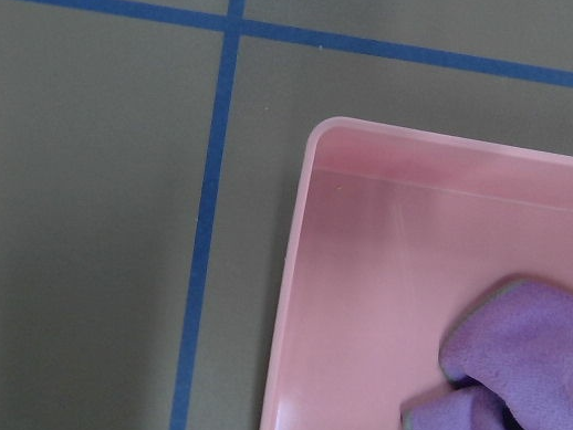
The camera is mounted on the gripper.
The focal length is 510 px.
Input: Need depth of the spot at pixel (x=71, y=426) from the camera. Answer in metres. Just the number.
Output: 0.311
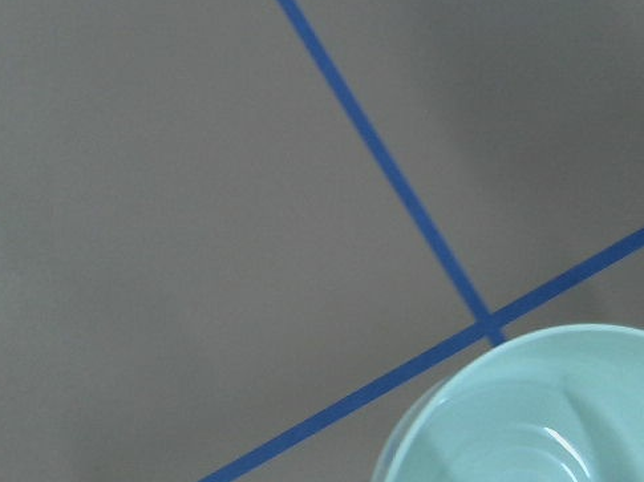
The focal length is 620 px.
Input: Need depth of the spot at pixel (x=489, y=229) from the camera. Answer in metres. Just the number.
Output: 0.380
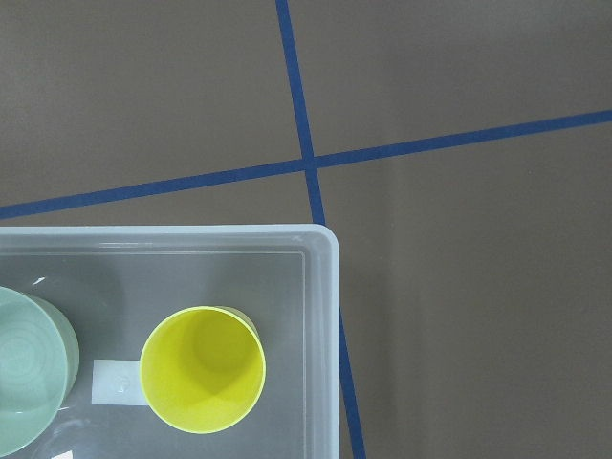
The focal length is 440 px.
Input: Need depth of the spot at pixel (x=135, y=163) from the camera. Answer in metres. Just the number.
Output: 0.360
